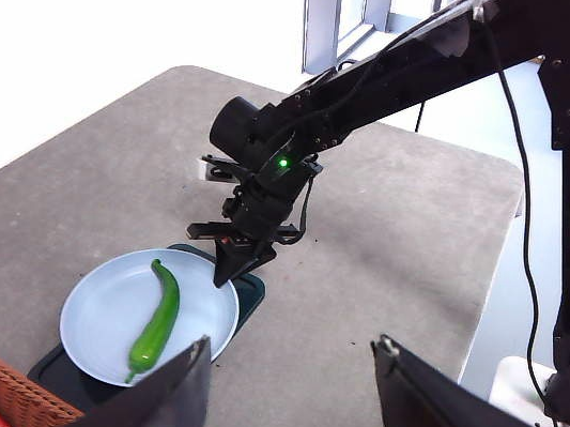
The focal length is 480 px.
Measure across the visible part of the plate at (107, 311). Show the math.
Actual size ≈ 20.4 cm
Edges: (62, 341), (233, 285)
Size in pixels = √((233 − 62)² + (341 − 285)²) = 180 px
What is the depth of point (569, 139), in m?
0.376
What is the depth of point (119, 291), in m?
0.629
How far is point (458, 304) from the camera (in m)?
0.652
